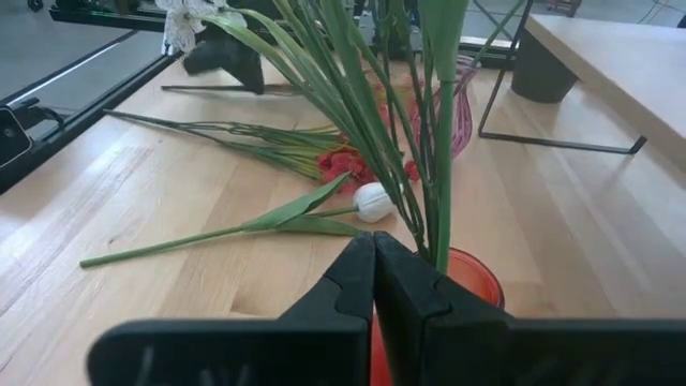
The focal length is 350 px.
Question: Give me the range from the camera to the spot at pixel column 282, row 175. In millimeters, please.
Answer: 353

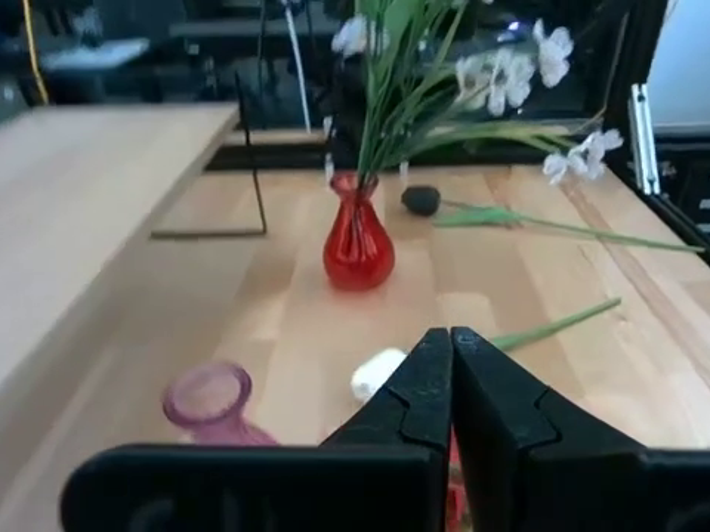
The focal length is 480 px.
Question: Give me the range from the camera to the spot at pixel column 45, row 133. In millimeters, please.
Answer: 421

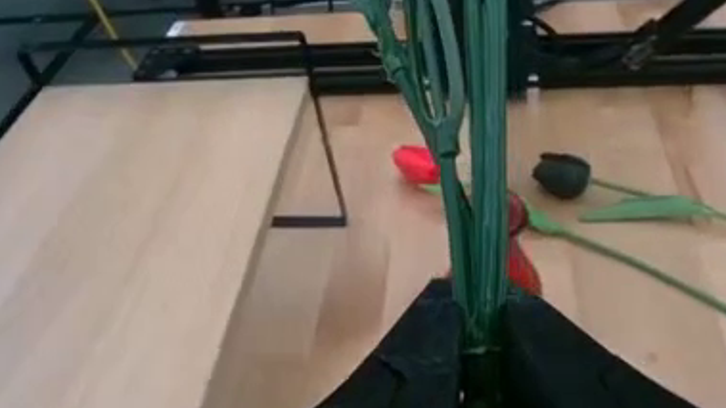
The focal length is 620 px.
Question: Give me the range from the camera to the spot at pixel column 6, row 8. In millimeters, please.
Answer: 2967

